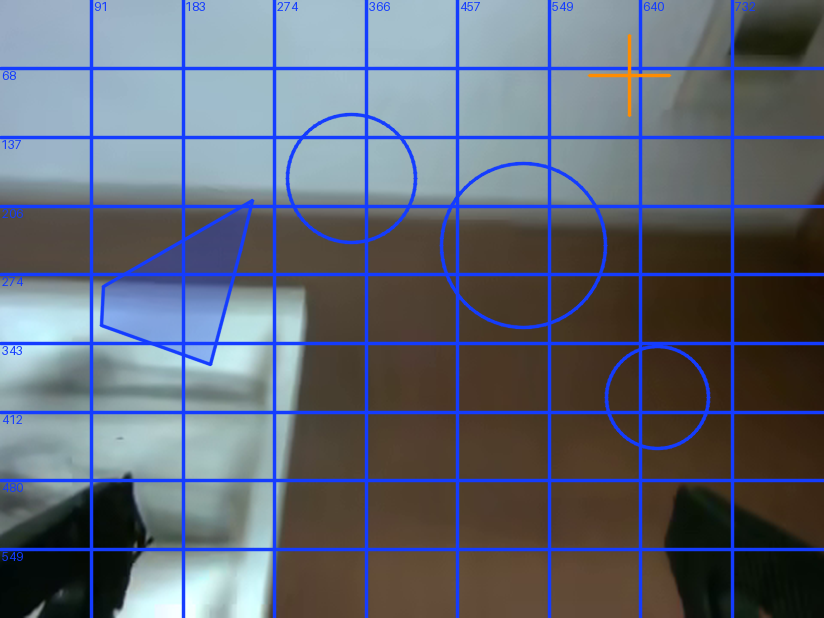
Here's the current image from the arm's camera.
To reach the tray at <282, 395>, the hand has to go left.
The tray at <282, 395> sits 39 cm from the camera.
